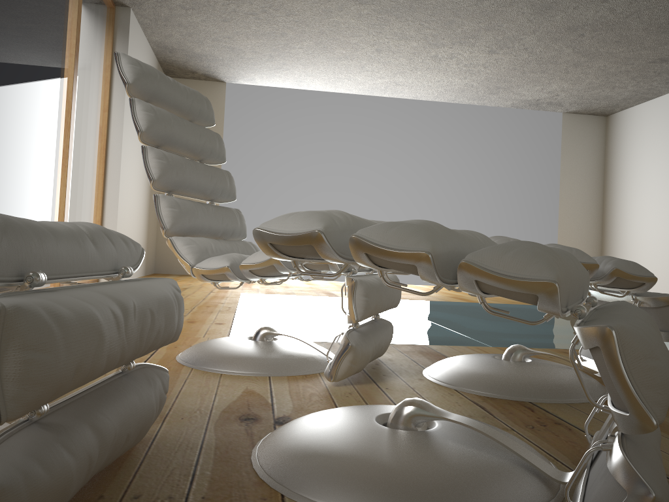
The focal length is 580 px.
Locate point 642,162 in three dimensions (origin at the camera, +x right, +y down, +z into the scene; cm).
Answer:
(386, -89, 725)

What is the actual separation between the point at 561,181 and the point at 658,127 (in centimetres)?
136

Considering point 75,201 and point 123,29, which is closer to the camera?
point 75,201

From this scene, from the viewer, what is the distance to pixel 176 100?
206 centimetres

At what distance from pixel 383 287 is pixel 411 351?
1.90 ft

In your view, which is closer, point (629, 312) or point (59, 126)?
point (629, 312)

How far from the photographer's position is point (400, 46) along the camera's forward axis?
5753 millimetres

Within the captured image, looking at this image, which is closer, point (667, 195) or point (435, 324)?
point (435, 324)

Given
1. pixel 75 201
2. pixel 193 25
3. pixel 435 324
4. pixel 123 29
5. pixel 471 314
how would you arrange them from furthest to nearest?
1. pixel 193 25
2. pixel 123 29
3. pixel 75 201
4. pixel 471 314
5. pixel 435 324

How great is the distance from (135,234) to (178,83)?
412cm

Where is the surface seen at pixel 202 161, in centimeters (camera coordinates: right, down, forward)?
(-50, -27, 222)

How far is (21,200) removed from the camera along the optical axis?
11.0 ft

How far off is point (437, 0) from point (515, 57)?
5.20 ft

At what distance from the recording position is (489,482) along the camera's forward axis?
2.83 feet

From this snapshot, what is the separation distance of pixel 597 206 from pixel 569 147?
902 millimetres

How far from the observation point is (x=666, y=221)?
6.76 m

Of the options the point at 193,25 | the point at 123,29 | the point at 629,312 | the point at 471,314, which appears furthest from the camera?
the point at 193,25

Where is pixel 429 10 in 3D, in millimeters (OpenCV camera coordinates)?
(801, -1883, 4881)

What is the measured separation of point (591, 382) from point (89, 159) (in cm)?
418

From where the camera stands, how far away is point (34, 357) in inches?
23.2

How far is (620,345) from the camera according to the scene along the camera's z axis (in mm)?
655

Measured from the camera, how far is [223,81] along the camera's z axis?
7.29 metres

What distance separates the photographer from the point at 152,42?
602cm
